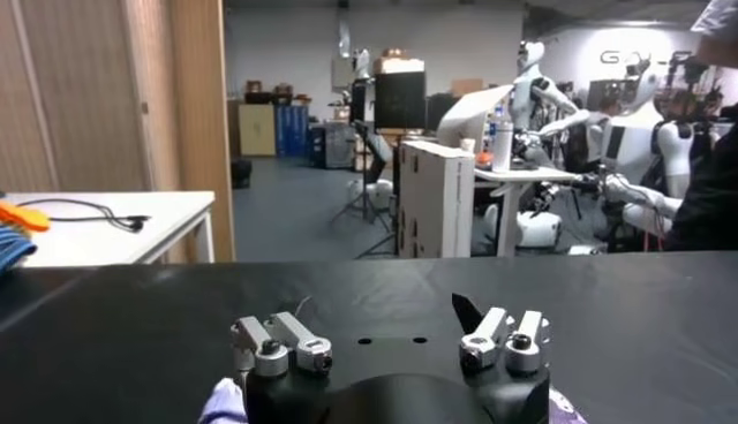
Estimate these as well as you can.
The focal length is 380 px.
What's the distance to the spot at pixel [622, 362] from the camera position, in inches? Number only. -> 15.5
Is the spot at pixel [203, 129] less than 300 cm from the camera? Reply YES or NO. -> YES
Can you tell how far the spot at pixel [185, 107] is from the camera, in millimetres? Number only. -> 2070
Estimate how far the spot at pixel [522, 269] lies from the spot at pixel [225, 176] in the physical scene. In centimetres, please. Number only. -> 170.7
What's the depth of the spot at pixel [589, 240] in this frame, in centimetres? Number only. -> 301.4
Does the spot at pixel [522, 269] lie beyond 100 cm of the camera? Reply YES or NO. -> NO
